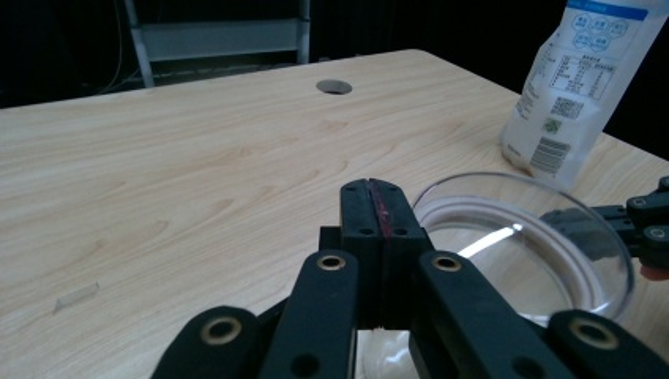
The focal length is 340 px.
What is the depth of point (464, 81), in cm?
53.2
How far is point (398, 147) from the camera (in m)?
0.36
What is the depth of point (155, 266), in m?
0.22
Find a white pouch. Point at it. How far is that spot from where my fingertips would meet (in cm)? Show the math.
Where the fingertips would meet: pixel (364, 212), depth ≈ 11.4 cm
White pouch: pixel (590, 54), depth ≈ 27.8 cm
Ahead = object depth − fingertip depth = 27.8 − 11.4 = 16.4 cm
Right of the fingertips ≈ 20.0 cm
Down from the fingertips ≈ -11.8 cm
Total distance = √(ahead² + right² + down²) = √(16.4² + 20.0² + (-11.8)²) = 28.4 cm
